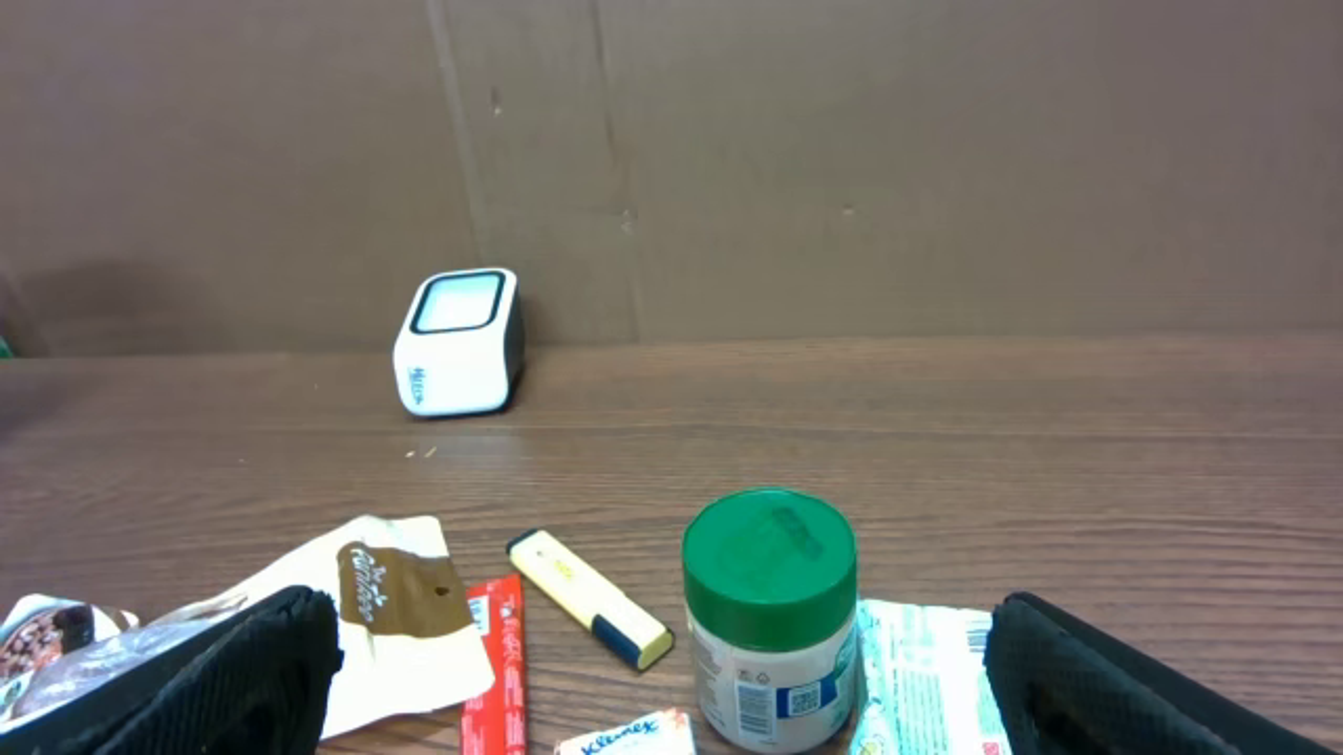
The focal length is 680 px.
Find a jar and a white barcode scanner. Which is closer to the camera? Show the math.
Jar: pixel (771, 544), depth ≈ 25.2 cm
White barcode scanner: pixel (458, 342), depth ≈ 53.3 cm
Depths: 25.2 < 53.3
Answer: jar
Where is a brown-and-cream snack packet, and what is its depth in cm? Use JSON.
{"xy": [380, 565], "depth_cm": 35.3}
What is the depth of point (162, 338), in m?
0.78
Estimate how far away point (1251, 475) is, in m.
0.39
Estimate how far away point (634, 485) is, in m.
0.44
